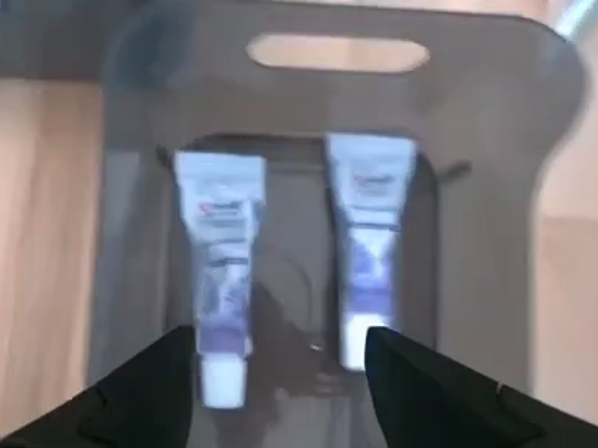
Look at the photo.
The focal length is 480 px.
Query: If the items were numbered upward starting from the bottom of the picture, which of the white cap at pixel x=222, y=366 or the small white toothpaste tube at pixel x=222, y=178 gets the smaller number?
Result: the white cap
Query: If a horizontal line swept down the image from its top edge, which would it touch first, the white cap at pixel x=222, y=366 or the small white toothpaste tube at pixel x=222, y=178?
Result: the small white toothpaste tube
